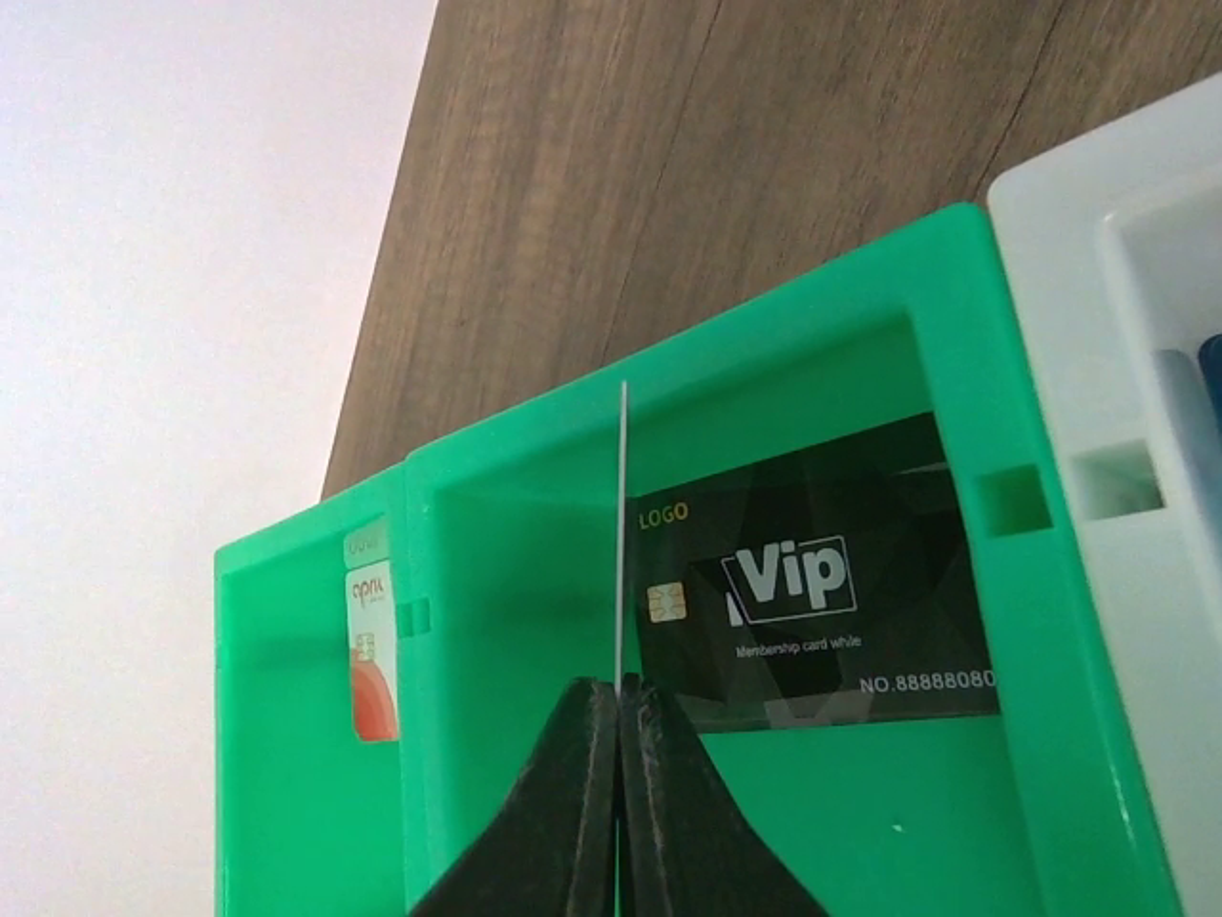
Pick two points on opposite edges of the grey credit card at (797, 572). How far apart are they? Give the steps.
Actual span ≈ 5.5 cm
Opposite edges: (774, 456), (828, 722)
Span in pixels = √((828 - 774)² + (722 - 456)²) = 271 px
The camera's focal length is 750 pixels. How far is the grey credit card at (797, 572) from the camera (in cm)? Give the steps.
Distance = focal length × actual span / span in pixels = 750 × 5.5 / 271 = 15.2 cm
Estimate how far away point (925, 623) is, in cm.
13.6
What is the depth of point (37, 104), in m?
0.251
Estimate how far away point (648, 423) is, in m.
0.124
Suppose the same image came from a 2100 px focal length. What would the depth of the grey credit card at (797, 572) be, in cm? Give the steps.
Distance = focal length × actual span / span in pixels = 2100 × 5.5 / 271 = 42.6 cm
